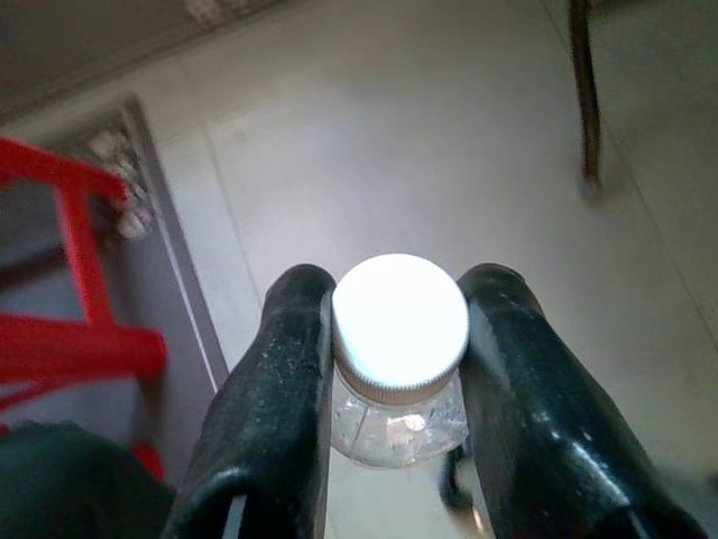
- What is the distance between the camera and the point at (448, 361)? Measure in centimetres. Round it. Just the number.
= 8
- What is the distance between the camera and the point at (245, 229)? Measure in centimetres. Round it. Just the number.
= 74
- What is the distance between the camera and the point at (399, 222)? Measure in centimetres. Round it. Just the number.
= 72
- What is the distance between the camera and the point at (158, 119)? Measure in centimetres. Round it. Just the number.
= 79
